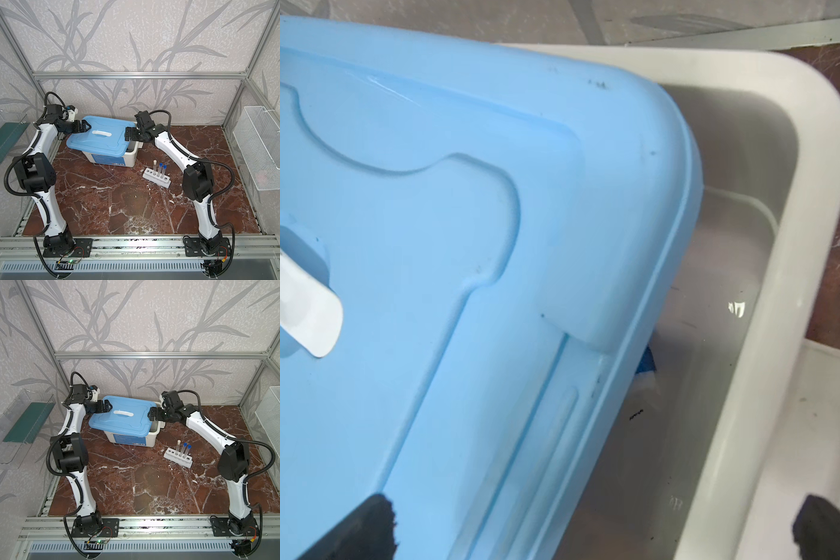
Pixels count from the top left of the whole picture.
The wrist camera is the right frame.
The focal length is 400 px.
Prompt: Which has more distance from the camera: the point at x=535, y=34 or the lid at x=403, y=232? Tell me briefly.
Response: Looks like the point at x=535, y=34.

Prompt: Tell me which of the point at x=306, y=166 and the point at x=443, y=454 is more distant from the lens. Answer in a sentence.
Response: The point at x=306, y=166 lies farther out.

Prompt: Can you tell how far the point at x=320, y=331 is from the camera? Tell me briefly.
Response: 7.0 inches, roughly.

